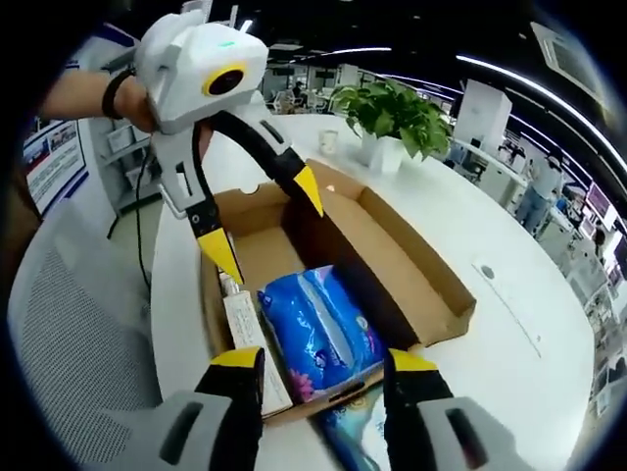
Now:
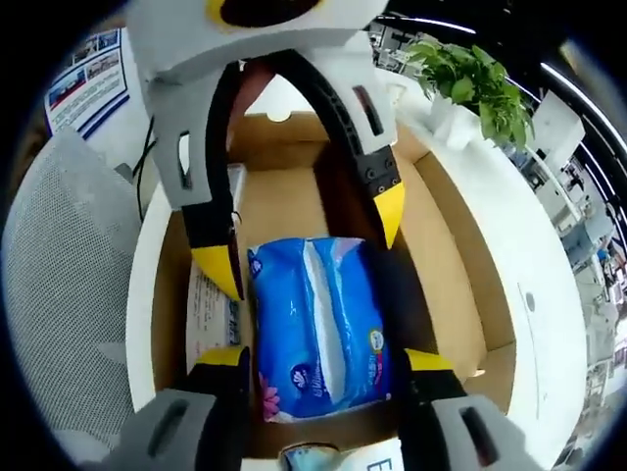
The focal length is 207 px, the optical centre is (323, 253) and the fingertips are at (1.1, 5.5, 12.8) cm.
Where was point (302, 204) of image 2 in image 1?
[283, 253]
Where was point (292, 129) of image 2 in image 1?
[261, 197]
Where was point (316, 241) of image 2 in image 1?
[304, 273]
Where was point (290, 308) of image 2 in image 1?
[301, 318]
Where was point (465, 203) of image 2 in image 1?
[404, 219]
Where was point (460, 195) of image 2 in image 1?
[398, 214]
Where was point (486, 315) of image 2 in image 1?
[445, 292]
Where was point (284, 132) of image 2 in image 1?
[256, 201]
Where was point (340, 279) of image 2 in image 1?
[327, 292]
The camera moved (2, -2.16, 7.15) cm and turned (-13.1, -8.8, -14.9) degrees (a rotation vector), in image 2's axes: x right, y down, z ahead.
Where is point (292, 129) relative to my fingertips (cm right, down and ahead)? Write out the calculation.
Match in image 1: (261, 197)
Lens distortion: large, but it mostly cancels out here
Without the rotation = (261, 197) rotated by (13.1, 8.8, 14.9) degrees = (314, 133)
Parallax in x = 314 - 292 = 22 px
Pixels from centre = 314 - 323 = -9 px
Depth = (focal length · move right - pixels from centre · move ahead) / parallax = (207 · 2 - (-9) · 7.15) / 22 = (414 - (-64.35)) / 22 = 478.35 / 22 = 21.7 cm
Right of the camera ≈ -3.8 cm
Down from the camera ≈ -15.2 cm
Offset = (right, down, depth) - fingertips = (-3.8, -15.2, 21.7) - (1.1, 5.5, 12.8) = (-4.9, -20.7, 8.9) cm
Would closing now pinch that exact spot? no
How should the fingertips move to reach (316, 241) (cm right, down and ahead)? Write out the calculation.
Match in image 1: (304, 273)
Lens distortion: small
Without the rotation = (304, 273) rotated by (13.1, 8.8, 14.9) degrees = (337, 224)
Parallax in x = 337 - 316 = 21 px
Pixels from centre = 337 - 323 = 14 px
Depth = (focal length · move right - pixels from centre · move ahead) / parallax = (207 · 2 - 14 · 7.15) / 21 = (414 - 100.1) / 21 = 313.9 / 21 = 14.9 cm
Right of the camera = (x - centre x) · depth / focal length = (316 - 323) · 14.9 / 207 = -0.5 cm
Down from the camera = (y - centre y) · depth / focal length = (241 - 253) · 14.9 / 207 = -0.9 cm
Offset = (right, down, depth) - fingertips = (-0.5, -0.9, 14.9) - (1.1, 5.5, 12.8) = (-1.6, -6.4, 2.1) cm
Would closing now pinch that exact spot? no
